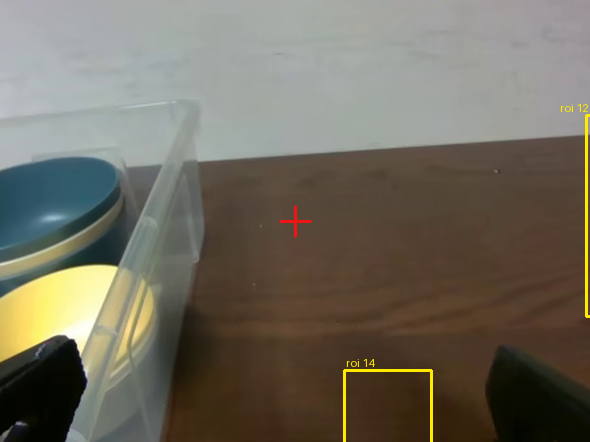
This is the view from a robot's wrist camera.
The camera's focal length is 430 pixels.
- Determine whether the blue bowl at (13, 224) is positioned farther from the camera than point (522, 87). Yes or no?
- No.
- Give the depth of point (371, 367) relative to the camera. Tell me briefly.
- Roughly 294 mm.
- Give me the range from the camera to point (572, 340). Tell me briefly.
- Roughly 297 mm from the viewpoint.
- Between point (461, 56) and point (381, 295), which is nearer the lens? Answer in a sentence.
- Point (381, 295) is in front.
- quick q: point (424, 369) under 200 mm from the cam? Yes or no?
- No.
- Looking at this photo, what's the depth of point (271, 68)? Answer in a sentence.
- The depth is 538 mm.
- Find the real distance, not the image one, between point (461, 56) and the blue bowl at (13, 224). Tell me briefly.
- Just about 531 mm.
